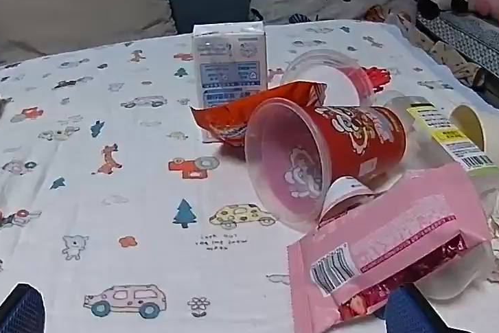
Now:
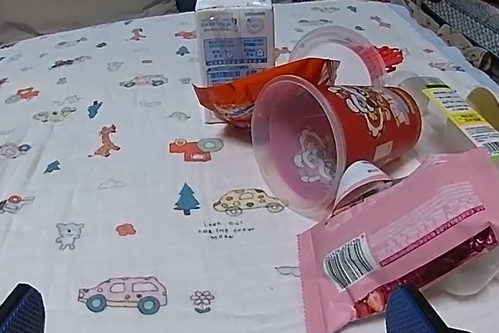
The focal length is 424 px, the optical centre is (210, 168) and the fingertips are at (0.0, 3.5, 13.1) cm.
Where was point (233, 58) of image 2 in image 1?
[227, 81]
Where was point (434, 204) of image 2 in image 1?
[410, 215]
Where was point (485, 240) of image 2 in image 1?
[456, 247]
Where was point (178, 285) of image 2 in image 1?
[177, 292]
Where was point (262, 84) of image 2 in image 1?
[254, 106]
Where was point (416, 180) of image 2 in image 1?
[395, 194]
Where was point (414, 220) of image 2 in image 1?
[392, 230]
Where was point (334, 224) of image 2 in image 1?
[320, 235]
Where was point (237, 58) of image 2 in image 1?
[231, 81]
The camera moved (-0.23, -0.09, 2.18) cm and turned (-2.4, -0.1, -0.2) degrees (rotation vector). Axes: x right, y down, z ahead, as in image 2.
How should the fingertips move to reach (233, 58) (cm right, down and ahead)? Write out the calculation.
Match in image 1: (227, 81)
Lens distortion: small
Without the rotation = (227, 81) rotated by (2.4, 0.1, 0.2) degrees = (228, 62)
Disparity in x = 228 − 233 = -5 px, too small to triangulate
Depth ≈ 34.2 cm
Right of the camera ≈ 1.9 cm
Down from the camera ≈ -9.1 cm
From the fingertips = (right, down, depth) − fingertips = (1.9, -9.1, 34.2) − (0.0, 3.5, 13.1) = (1.9, -12.6, 21.1) cm
Between the fingers? no
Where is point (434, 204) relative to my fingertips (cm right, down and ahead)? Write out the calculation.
Match in image 1: (410, 215)
Lens distortion: too large to triangulate
Depth ≈ 17.9 cm
Right of the camera ≈ 10.5 cm
Down from the camera ≈ 1.7 cm
From the fingertips = (right, down, depth) − fingertips = (10.5, 1.7, 17.9) − (0.0, 3.5, 13.1) = (10.5, -1.8, 4.8) cm
Between the fingers? no
